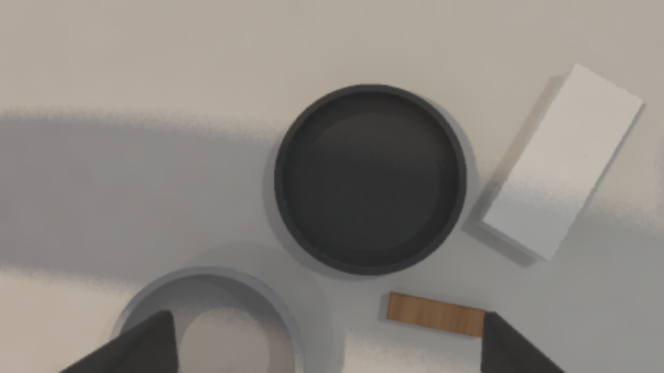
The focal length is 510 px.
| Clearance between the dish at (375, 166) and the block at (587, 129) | 0.011 metres |
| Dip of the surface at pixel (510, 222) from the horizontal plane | 0 degrees |
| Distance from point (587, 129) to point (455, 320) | 0.122 metres |
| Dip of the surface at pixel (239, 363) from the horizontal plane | 0 degrees |
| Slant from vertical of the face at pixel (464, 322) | 90 degrees |
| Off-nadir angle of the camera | 9 degrees |
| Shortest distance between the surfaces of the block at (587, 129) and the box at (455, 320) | 0.039 metres |
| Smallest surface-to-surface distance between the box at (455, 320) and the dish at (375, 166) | 0.011 metres |
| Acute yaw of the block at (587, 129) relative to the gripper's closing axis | 59 degrees |
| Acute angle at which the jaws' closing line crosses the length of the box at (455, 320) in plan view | 11 degrees |
